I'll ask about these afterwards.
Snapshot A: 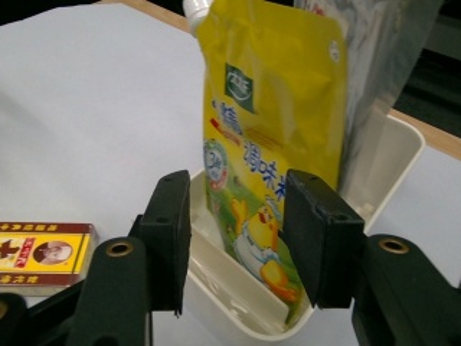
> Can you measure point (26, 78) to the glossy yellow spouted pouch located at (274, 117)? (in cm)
Approximately 44.4 centimeters
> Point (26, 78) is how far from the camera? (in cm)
Approximately 43.9 centimeters
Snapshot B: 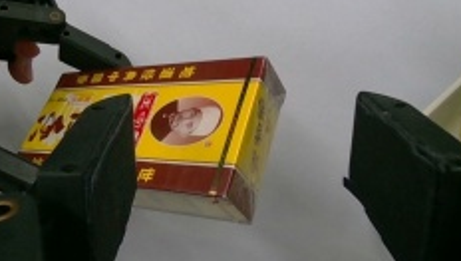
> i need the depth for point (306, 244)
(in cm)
Approximately 23.2 centimeters
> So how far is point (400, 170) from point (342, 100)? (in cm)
Approximately 19.9 centimeters
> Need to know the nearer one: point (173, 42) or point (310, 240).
Point (310, 240)
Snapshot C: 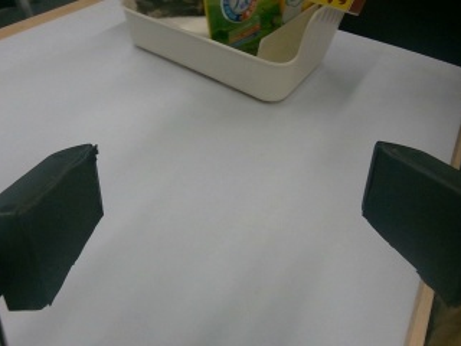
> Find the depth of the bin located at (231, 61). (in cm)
Approximately 30.7 centimeters
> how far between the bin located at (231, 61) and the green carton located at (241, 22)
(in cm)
Approximately 3.8 centimeters
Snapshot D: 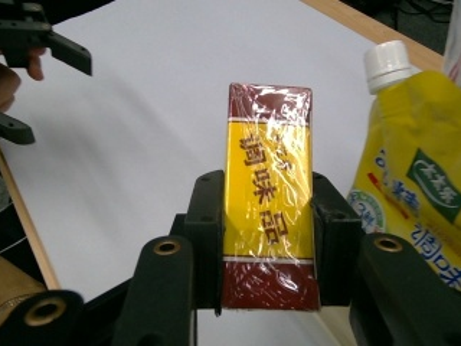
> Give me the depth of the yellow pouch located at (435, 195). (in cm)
Approximately 13.9 centimeters
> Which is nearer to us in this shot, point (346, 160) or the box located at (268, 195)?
The box located at (268, 195)
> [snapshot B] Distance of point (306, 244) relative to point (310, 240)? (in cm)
Approximately 0.3 centimeters
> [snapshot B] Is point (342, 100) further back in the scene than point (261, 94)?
Yes
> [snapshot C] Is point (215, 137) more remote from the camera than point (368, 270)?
Yes
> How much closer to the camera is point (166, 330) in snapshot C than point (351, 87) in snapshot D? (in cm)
23.2 centimeters
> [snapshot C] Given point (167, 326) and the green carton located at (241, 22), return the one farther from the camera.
The green carton located at (241, 22)
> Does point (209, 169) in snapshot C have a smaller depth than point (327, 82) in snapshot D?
Yes
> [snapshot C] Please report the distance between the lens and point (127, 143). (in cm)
Approximately 27.7 centimeters
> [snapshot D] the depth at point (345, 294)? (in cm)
Approximately 7.7 centimeters
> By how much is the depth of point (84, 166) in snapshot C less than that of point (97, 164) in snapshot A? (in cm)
26.1 centimeters
